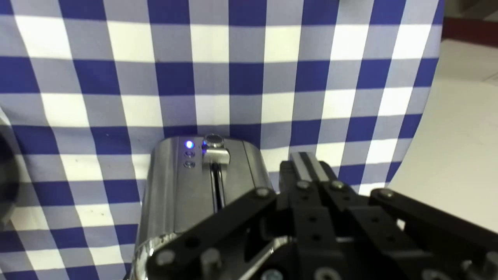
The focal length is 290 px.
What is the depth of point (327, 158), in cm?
43.6
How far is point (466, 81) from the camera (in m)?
0.799
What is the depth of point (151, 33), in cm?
31.9
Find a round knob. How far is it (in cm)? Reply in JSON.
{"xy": [213, 141], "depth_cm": 33.1}
